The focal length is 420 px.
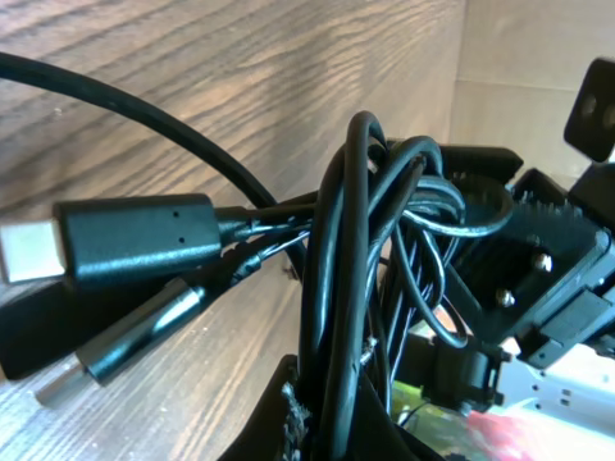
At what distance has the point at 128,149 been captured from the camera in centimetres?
15.5

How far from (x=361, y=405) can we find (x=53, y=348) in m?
0.069

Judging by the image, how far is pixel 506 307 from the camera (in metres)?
0.171

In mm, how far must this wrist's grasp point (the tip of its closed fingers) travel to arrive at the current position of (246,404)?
216

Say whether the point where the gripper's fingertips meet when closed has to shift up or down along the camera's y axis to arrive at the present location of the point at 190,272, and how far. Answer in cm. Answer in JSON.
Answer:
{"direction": "up", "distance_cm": 2.4}

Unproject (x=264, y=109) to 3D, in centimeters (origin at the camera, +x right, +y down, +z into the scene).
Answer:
(-2.3, -6.6, 22.9)

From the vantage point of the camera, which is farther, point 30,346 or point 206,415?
point 206,415

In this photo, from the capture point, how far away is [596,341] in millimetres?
199

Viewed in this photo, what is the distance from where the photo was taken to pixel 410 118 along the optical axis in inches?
21.05

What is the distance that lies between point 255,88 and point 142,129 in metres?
0.077

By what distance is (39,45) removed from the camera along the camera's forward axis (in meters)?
0.120

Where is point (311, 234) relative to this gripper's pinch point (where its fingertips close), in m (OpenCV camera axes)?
(-0.003, -0.033, -0.011)

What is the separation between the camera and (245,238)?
0.356 ft

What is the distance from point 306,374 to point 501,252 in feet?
0.410

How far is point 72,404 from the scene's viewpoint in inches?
6.18

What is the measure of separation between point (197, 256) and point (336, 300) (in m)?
0.037

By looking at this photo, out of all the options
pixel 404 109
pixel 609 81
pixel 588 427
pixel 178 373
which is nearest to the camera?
pixel 609 81

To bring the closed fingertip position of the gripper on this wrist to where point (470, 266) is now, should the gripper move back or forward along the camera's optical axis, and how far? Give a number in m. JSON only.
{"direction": "forward", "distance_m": 0.083}

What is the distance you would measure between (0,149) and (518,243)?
179 millimetres

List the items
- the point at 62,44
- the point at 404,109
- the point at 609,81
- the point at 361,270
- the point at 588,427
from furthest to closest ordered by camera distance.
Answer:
the point at 404,109
the point at 588,427
the point at 609,81
the point at 62,44
the point at 361,270

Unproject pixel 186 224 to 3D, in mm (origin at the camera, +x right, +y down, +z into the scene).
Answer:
(-28, -1, 97)

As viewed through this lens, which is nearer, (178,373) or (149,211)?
(149,211)

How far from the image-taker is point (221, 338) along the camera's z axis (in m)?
0.241

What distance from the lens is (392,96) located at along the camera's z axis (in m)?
0.441

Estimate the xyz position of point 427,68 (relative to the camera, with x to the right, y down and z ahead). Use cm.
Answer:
(16.5, -22.3, 56.5)

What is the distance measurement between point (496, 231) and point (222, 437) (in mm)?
214
